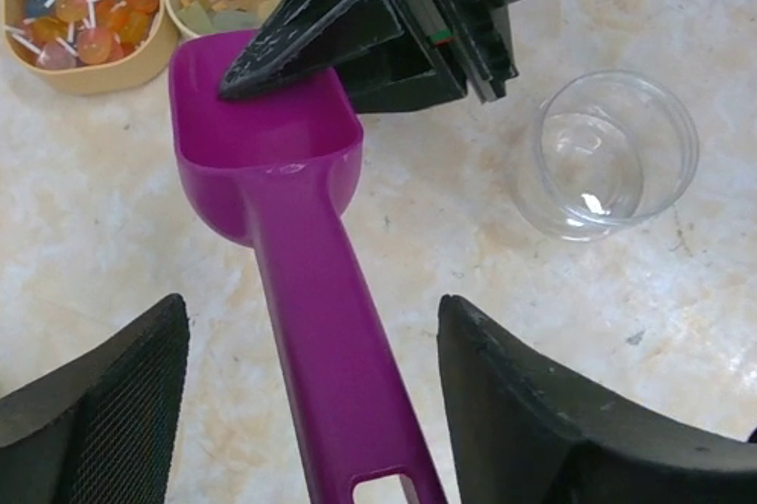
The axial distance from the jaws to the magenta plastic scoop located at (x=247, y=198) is 4cm.
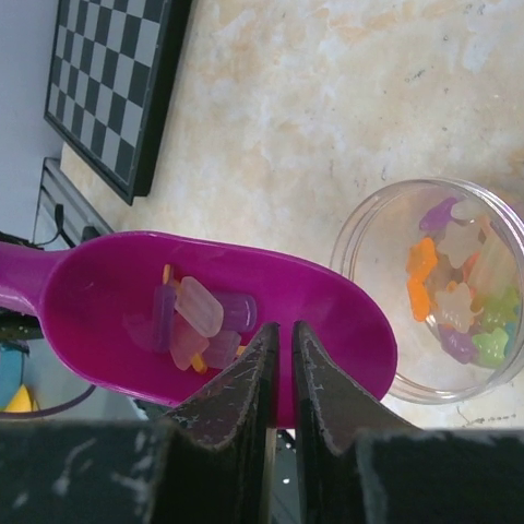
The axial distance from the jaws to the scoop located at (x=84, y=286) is 2cm.
